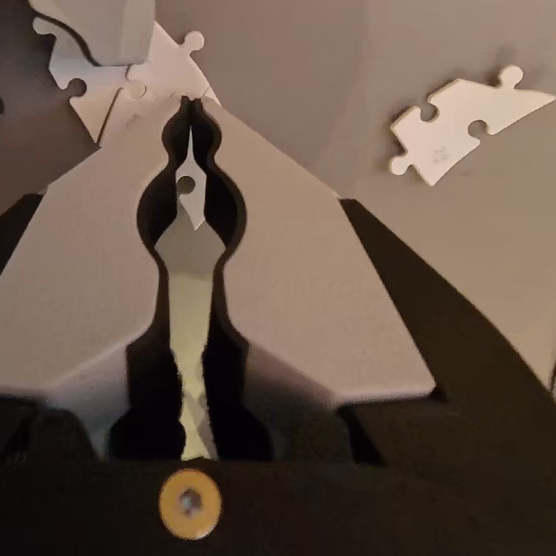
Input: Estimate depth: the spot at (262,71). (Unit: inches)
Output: 5.6 in
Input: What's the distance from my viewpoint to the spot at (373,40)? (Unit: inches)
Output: 5.6 in
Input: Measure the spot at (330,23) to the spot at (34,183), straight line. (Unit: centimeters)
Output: 10.5 cm
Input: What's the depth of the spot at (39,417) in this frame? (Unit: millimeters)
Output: 63 mm
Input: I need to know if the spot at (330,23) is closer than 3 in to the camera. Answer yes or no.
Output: No
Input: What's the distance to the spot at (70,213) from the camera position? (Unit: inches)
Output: 3.4 in
